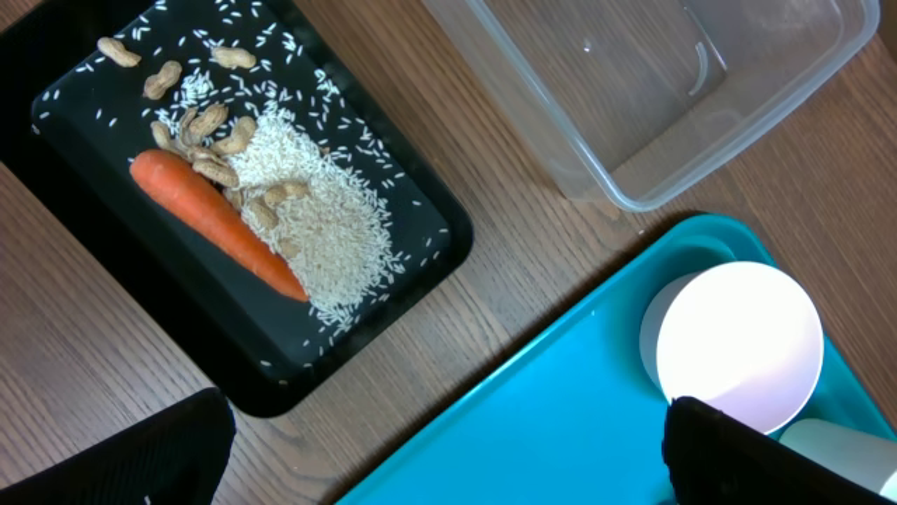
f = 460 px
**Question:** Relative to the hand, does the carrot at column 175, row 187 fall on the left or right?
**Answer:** left

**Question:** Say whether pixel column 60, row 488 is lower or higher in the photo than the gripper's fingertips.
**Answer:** lower

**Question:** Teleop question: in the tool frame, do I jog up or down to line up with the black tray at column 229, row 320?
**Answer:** down

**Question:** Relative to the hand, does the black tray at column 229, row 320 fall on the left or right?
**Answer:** left

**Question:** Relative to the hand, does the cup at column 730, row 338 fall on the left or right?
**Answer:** right

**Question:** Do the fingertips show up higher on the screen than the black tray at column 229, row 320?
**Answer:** no

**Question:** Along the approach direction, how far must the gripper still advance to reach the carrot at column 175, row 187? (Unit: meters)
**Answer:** ~0.198 meters

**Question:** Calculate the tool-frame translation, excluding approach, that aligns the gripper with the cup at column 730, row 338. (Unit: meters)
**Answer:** 0.207 meters right, 0.131 meters down

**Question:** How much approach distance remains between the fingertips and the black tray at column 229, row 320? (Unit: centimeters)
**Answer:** ~18.7 centimeters

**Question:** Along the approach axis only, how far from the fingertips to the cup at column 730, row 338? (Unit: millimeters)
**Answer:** ~201 millimeters

